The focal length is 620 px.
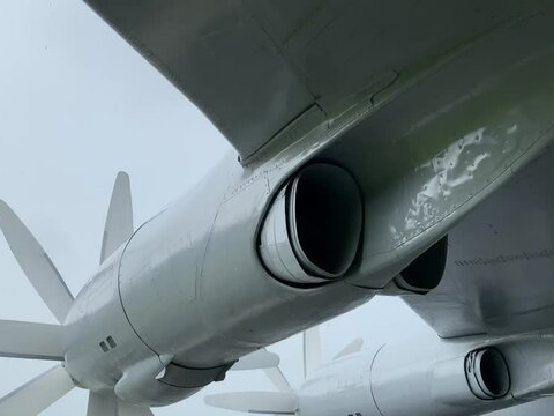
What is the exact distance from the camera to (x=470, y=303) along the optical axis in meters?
6.52

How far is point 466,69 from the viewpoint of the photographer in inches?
116

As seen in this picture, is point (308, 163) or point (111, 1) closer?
point (111, 1)

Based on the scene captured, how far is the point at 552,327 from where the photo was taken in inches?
263

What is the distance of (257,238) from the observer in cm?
357

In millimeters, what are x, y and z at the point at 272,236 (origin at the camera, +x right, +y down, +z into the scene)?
(-22, 158, 3450)

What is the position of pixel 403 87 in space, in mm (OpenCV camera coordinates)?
(638, -609, 3112)

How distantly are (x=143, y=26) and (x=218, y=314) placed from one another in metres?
1.90

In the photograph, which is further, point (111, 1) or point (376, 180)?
point (376, 180)

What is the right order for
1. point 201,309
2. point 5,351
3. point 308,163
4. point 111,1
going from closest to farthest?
1. point 111,1
2. point 308,163
3. point 201,309
4. point 5,351

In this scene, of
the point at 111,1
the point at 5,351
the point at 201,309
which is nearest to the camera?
the point at 111,1

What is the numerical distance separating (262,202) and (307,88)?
711 mm

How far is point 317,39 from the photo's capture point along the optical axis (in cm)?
309

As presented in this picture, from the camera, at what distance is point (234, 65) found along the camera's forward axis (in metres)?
3.29

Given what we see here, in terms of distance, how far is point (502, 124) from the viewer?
295 centimetres

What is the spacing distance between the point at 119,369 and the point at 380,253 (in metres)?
3.13

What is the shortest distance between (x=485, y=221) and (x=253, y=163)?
1908 millimetres

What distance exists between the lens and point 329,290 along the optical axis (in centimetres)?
356

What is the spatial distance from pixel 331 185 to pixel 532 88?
121 cm

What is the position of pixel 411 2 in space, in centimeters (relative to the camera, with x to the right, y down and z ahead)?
(62, -94, 283)

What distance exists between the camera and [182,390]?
5155 millimetres

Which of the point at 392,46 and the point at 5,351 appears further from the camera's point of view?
the point at 5,351

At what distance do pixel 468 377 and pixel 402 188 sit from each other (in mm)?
4399
